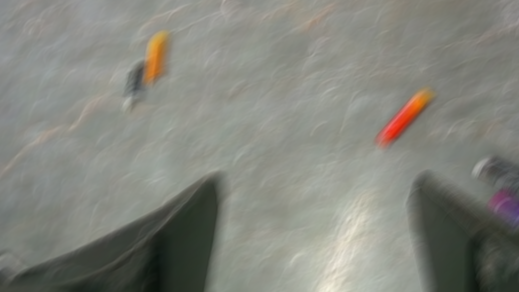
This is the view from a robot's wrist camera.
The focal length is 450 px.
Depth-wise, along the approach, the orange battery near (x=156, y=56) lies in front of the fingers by 23.5 cm.
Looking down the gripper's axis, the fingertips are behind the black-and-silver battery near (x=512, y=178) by 7.0 cm.
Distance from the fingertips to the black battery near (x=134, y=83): 31.9 cm.
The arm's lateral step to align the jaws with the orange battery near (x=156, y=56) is 14.6 cm to the left.
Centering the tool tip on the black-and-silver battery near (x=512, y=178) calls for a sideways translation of 12.0 cm to the right.
